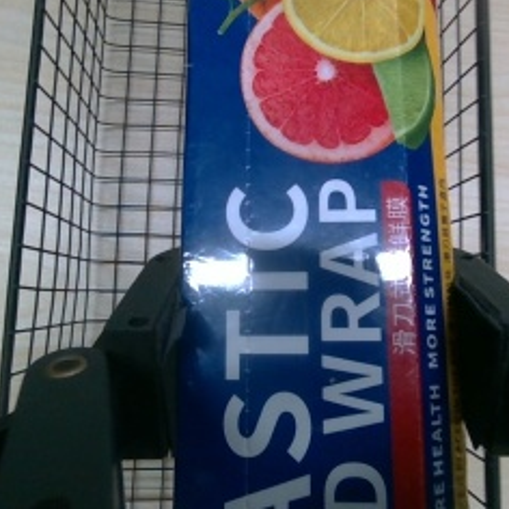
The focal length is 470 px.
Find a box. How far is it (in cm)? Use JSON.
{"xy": [320, 417], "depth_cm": 7.9}
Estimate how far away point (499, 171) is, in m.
0.238
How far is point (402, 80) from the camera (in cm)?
8.9
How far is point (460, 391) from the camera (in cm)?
8.3
